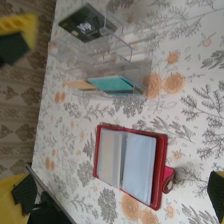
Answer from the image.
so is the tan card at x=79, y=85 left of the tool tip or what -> yes
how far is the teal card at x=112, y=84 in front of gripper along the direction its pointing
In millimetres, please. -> 210 millimetres
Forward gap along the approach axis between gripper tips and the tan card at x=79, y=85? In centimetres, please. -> 29.0 centimetres
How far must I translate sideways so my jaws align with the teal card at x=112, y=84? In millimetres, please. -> left by 12 millimetres
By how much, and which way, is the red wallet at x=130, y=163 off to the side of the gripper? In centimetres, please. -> right by 1.7 centimetres
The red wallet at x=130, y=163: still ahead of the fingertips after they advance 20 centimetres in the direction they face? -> no
